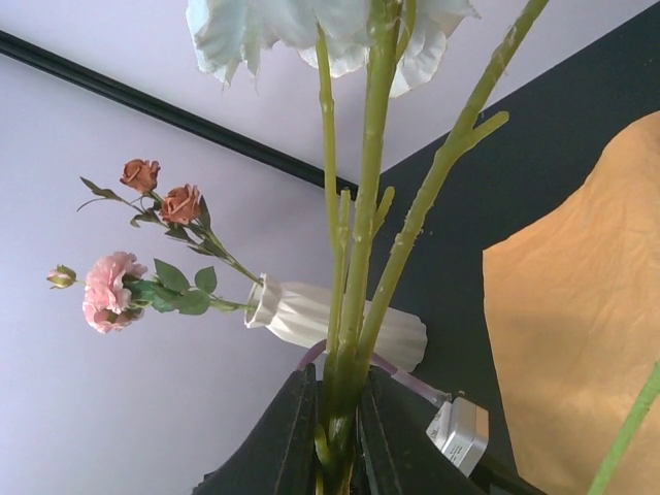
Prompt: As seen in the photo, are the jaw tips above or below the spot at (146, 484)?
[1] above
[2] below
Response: [1] above

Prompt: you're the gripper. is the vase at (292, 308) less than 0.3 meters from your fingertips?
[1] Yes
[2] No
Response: [2] No

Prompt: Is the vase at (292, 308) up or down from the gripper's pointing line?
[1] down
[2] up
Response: [1] down

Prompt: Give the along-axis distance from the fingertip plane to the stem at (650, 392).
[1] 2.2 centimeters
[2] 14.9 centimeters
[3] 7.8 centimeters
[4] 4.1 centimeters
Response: [2] 14.9 centimeters

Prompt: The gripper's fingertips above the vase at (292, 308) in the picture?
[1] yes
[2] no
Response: [2] no

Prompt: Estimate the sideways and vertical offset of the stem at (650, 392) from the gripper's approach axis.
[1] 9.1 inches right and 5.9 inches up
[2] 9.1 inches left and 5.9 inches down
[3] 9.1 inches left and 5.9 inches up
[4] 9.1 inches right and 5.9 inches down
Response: [4] 9.1 inches right and 5.9 inches down

